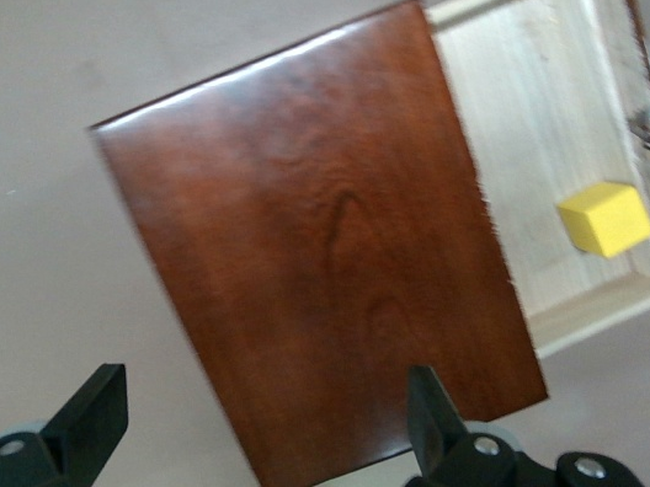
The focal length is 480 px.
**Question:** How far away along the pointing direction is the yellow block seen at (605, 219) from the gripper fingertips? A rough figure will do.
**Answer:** 0.26 m

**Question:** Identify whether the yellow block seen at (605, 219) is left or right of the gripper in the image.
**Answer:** right

